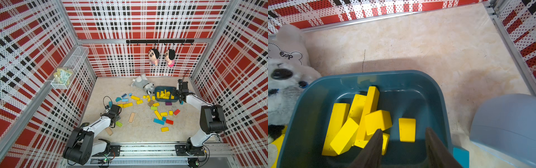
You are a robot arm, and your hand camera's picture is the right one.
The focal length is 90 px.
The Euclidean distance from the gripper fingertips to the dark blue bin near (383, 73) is 9.9 centimetres.
